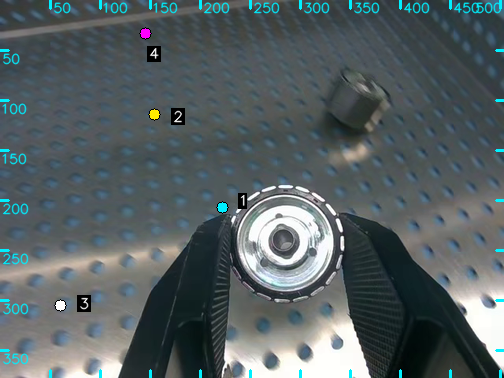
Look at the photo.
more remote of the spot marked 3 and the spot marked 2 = the spot marked 2
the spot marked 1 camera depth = 0.196 m
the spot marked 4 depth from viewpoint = 0.299 m
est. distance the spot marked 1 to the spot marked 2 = 0.101 m
